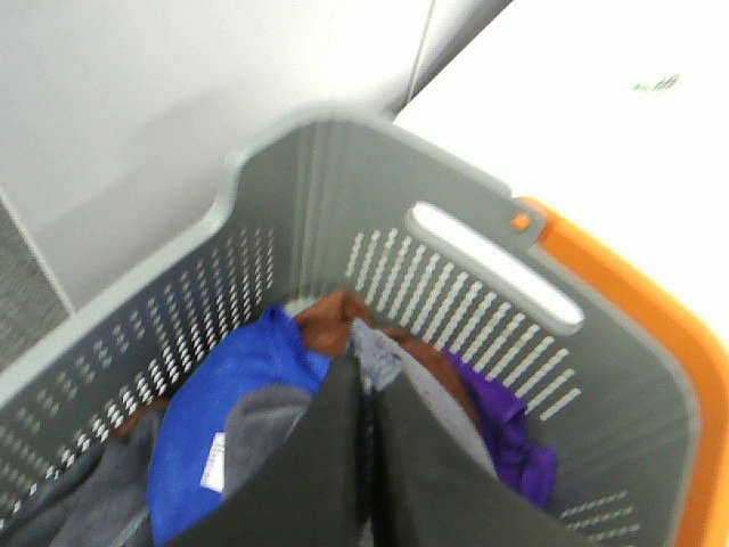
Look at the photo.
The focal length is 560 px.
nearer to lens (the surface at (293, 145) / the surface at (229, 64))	the surface at (293, 145)
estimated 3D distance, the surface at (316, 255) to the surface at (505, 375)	151 mm
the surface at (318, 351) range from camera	360 mm
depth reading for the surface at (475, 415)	373 mm
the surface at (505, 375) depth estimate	374 mm
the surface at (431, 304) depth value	382 mm
